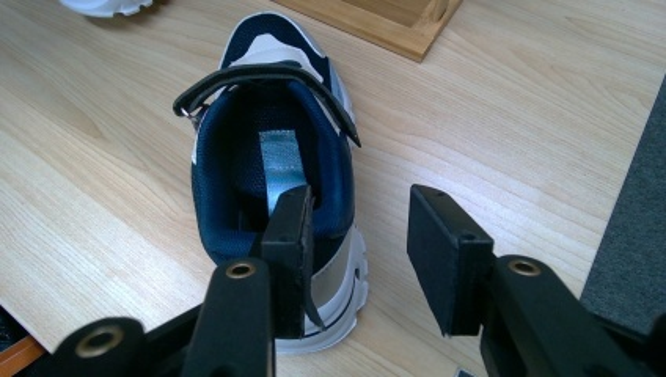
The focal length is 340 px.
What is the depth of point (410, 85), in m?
0.26
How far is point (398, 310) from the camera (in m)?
0.20
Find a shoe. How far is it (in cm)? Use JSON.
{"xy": [275, 129], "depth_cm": 19.0}
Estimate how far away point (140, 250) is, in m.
0.23
